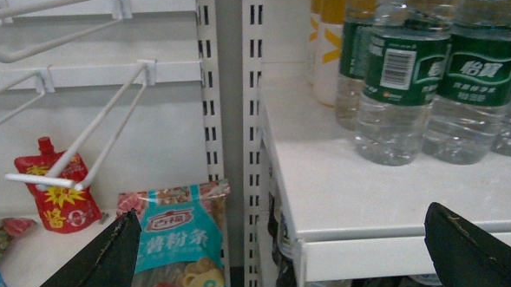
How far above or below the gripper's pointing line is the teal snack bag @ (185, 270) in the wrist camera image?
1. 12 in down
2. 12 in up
1.
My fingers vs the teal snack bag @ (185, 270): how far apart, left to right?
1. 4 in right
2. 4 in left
2.
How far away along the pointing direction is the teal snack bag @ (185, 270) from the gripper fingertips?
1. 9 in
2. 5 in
1.
